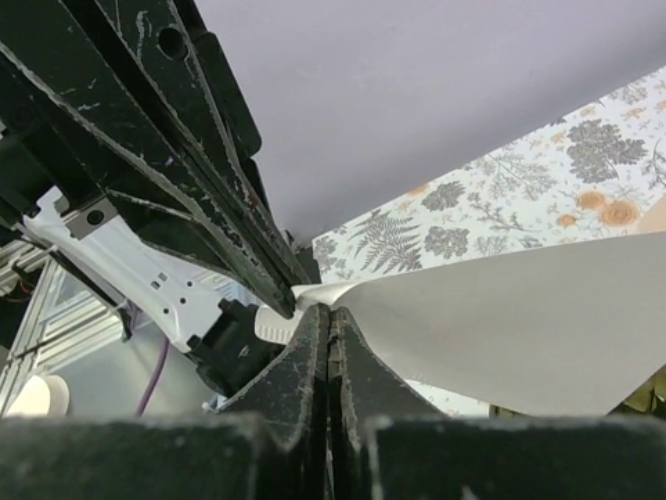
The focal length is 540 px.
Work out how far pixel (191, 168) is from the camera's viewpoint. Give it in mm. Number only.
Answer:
152
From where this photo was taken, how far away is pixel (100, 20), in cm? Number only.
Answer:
14.7
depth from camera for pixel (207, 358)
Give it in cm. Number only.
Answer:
52.0
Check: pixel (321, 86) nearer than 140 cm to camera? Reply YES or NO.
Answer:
YES
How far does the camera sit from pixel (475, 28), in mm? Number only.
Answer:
733
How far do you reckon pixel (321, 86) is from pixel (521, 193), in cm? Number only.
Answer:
30.3
